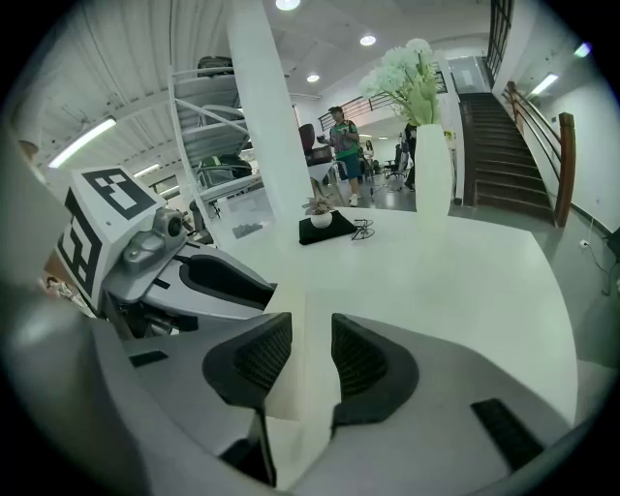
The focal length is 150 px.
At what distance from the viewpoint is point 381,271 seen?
0.700ft

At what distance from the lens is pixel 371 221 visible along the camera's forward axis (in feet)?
1.278

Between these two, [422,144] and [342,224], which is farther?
[342,224]

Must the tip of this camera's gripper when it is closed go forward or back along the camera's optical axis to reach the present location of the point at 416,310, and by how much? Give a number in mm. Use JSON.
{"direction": "forward", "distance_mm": 34}

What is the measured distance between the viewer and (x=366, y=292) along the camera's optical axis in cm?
18.8

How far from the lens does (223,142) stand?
42.13 inches

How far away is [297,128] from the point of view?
2.657ft

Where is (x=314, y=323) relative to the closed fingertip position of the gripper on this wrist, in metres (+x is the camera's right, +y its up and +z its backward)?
(0.009, -0.044, -0.059)

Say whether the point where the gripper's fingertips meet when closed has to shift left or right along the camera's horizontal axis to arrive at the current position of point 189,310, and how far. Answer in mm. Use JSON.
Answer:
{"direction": "left", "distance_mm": 75}

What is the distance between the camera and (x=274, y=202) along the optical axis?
952 millimetres

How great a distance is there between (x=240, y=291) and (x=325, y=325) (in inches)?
4.08

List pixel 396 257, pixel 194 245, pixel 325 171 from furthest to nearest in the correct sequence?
pixel 325 171, pixel 396 257, pixel 194 245

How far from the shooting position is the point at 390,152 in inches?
172.52

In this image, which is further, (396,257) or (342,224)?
(342,224)

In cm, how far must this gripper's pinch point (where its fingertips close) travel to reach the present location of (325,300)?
9.4

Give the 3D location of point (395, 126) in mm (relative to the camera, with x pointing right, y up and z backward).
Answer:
(2900, 4081, -3896)

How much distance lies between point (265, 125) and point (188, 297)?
981 millimetres

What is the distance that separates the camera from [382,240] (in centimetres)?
29.0

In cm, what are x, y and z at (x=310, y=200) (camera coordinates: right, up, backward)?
(-0.5, 12.5, -41.3)

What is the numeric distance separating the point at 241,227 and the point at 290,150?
2.135 ft

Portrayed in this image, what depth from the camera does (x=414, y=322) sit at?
0.426ft

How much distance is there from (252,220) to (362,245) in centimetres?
98.7

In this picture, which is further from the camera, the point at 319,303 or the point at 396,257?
the point at 396,257

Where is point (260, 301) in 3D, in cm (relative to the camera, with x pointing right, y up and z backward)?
(-5.5, -6.1, -14.3)

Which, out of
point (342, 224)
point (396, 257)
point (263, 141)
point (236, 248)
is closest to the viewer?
point (396, 257)

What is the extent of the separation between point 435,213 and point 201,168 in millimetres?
1226

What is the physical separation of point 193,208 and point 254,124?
2144mm
